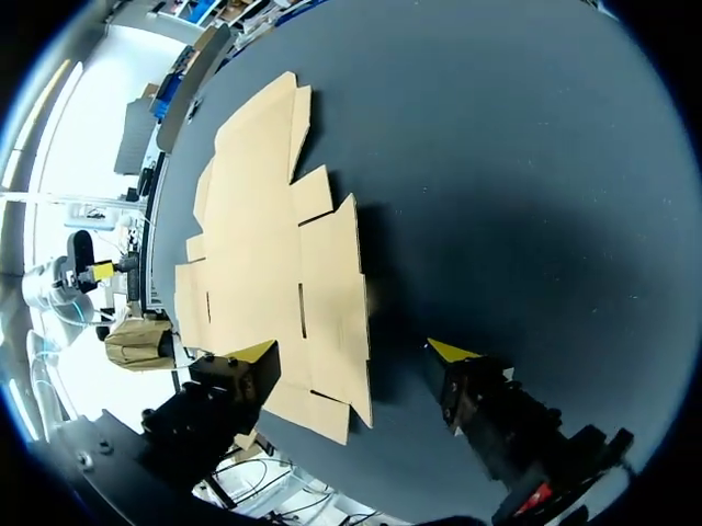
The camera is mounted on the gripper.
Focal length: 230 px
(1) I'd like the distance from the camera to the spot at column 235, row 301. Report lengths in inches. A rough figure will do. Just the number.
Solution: 9
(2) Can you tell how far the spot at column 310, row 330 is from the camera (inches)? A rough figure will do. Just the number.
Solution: 7
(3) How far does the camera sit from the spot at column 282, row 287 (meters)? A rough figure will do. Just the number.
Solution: 0.19
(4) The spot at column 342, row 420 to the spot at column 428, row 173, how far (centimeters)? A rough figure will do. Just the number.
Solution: 19
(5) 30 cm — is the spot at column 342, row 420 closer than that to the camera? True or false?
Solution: True
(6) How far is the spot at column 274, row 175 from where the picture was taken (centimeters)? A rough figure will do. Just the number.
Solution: 21
